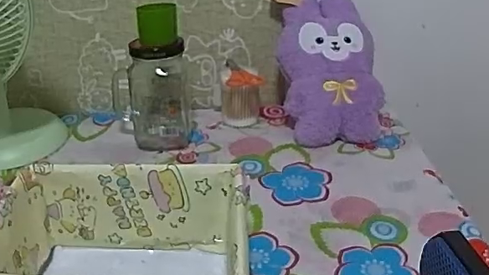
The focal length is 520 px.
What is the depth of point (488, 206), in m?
0.895
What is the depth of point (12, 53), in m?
0.588
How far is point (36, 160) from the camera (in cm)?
66.1
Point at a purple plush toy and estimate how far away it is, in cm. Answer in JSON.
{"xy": [337, 96], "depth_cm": 65.7}
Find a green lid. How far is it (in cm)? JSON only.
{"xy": [156, 21], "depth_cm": 63.9}
